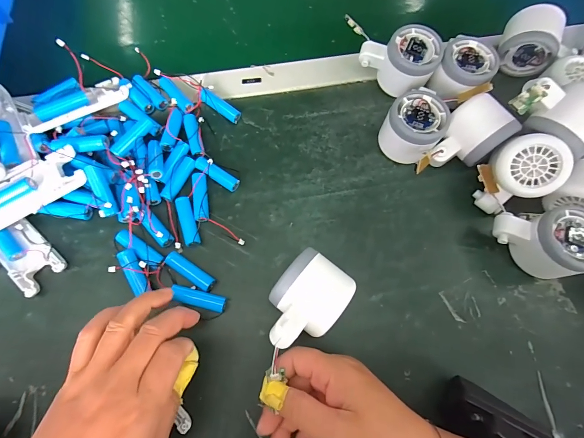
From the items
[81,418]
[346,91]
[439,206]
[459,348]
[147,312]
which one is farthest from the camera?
[346,91]

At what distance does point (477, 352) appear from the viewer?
0.279 meters

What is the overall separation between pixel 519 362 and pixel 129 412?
1.043ft

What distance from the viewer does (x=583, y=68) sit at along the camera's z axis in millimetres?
325

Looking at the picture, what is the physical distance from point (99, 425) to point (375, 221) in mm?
272

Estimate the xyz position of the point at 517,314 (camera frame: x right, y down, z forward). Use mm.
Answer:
(214, 91, 291)

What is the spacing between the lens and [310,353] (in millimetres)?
237

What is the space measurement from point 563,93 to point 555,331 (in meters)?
0.220

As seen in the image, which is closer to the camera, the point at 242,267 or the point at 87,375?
the point at 87,375

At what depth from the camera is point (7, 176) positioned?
0.948 feet

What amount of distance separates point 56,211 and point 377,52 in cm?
37.1

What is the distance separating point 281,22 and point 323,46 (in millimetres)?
67

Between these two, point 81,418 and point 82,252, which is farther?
point 82,252

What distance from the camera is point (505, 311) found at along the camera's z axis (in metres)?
0.293

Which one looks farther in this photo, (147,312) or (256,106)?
(256,106)

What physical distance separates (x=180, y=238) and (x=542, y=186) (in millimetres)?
344

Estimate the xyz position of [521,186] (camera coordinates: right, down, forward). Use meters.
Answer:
(0.216, -0.031, 0.289)

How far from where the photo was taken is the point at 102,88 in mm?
348

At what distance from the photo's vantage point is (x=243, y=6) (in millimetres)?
417

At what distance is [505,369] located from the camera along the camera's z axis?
10.81 inches

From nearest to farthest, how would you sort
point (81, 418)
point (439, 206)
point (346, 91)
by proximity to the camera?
point (81, 418)
point (439, 206)
point (346, 91)

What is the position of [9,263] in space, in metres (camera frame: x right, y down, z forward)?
(-0.267, 0.042, 0.290)

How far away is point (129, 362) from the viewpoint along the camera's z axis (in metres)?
0.205
